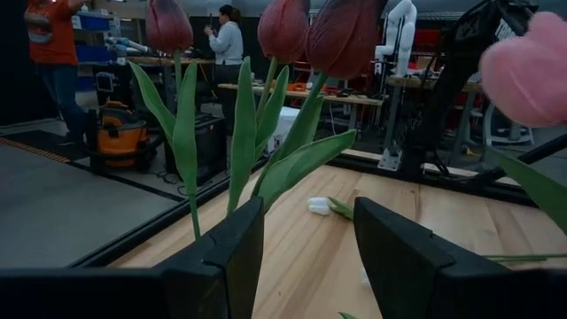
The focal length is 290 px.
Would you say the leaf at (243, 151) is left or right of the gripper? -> Left
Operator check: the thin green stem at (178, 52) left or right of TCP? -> Left
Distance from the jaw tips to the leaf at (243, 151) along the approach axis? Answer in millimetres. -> Roughly 77 mm
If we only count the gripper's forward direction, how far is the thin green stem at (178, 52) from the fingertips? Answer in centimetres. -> Roughly 14.5 cm
